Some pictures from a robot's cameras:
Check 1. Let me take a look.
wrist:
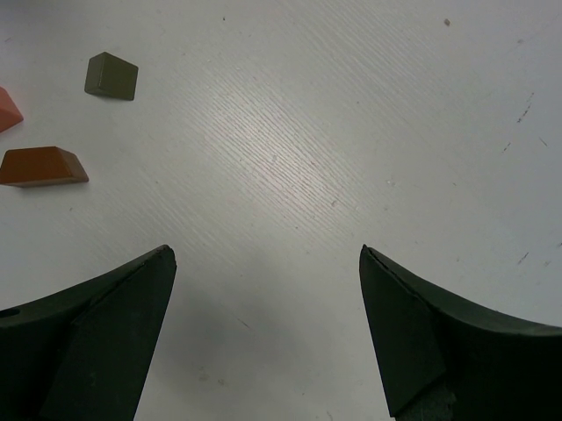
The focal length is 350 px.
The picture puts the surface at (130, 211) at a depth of 0.284 meters.
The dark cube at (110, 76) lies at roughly 0.268 meters from the camera.
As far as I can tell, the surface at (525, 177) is 0.319 meters from the camera.
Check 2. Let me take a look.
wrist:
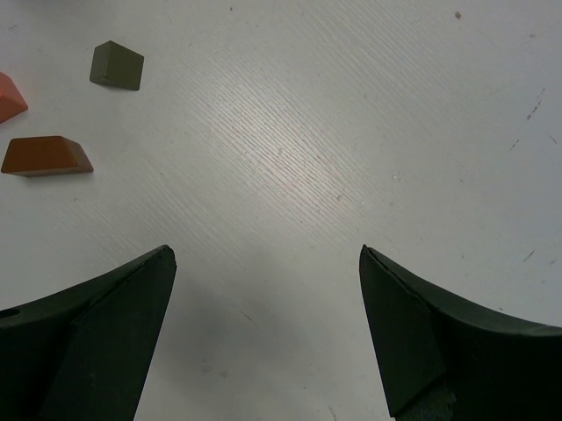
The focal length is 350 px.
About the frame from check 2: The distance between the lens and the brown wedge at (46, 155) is 0.247 meters.
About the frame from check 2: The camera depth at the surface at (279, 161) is 0.293 meters.
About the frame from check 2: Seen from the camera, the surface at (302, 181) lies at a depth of 0.295 meters.
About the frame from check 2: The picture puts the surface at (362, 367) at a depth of 0.303 meters.
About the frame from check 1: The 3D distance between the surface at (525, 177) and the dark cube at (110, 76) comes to 0.374 meters.
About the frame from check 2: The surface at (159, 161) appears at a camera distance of 0.284 meters.
